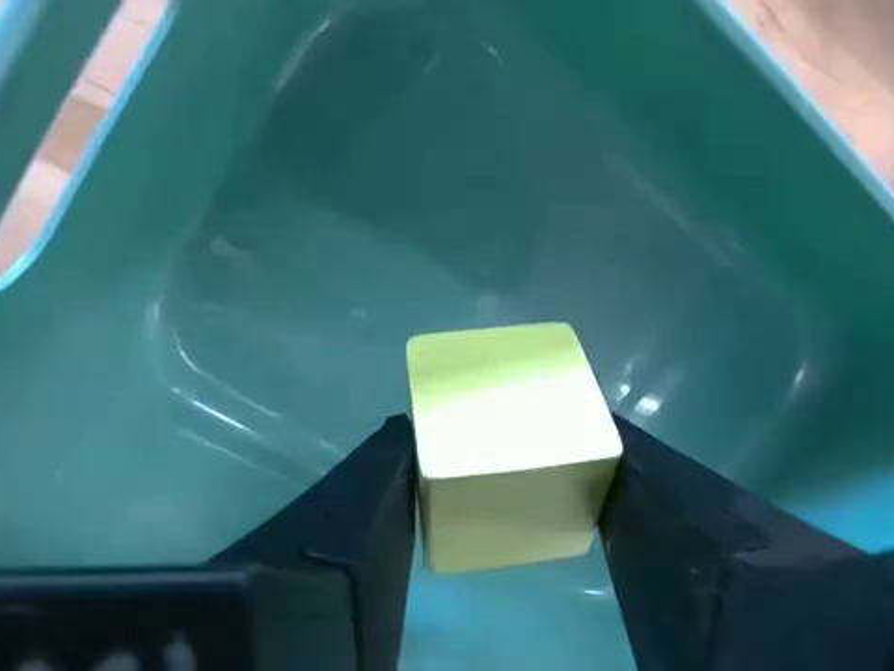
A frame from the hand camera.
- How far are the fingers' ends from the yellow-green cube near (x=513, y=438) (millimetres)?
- 26 millimetres
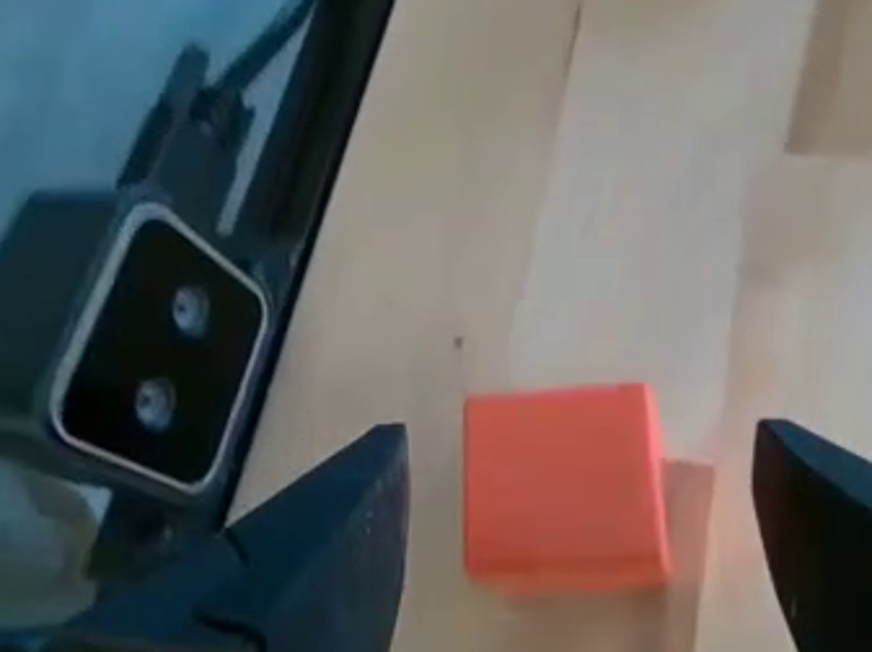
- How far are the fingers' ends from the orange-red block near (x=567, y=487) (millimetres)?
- 22 millimetres
